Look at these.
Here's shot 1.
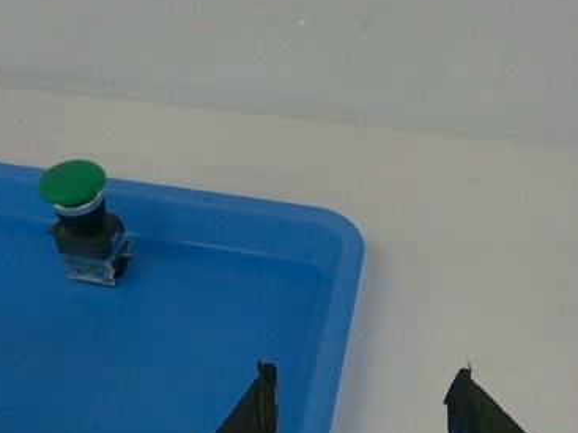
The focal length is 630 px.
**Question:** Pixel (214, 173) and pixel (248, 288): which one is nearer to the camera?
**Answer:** pixel (248, 288)

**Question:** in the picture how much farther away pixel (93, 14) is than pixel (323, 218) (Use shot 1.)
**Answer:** 17.2 cm

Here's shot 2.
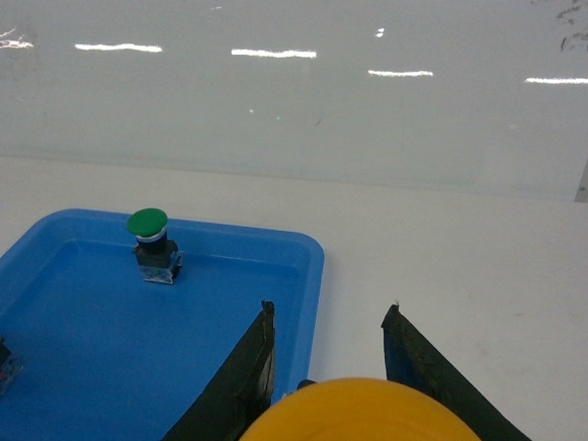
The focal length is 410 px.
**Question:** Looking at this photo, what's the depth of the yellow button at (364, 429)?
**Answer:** 6.0 cm

